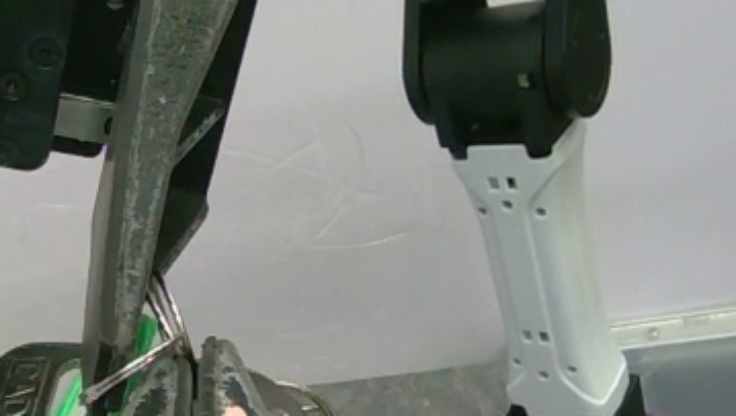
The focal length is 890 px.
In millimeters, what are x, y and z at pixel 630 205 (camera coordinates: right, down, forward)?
(240, 0, 890)

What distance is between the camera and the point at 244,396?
115 millimetres

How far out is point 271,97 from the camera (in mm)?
870

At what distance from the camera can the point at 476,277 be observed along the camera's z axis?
933 millimetres

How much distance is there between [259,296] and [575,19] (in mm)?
569

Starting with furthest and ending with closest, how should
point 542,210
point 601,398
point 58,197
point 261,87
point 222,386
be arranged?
point 58,197 → point 261,87 → point 601,398 → point 542,210 → point 222,386

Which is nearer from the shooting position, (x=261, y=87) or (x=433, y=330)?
(x=261, y=87)

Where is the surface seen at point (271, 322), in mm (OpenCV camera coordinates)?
(-109, 127, 968)

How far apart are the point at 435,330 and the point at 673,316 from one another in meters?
0.227

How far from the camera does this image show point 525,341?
56.0 centimetres

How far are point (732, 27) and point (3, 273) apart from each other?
2.533ft

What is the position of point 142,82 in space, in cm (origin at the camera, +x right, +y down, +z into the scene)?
(-3.5, -1.9, 13.5)

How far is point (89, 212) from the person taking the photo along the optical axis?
932 mm

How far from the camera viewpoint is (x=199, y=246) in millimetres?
937

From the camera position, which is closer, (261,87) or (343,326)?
(261,87)

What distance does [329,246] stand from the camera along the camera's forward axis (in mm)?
929

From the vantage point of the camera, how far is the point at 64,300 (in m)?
0.979

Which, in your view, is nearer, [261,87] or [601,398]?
[601,398]

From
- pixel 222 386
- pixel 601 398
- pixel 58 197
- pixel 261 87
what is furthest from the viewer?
pixel 58 197

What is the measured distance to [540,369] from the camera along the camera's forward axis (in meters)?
0.565

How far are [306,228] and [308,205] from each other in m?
0.026

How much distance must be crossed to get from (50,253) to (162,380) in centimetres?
89.9

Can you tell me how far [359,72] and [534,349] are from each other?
1.254ft
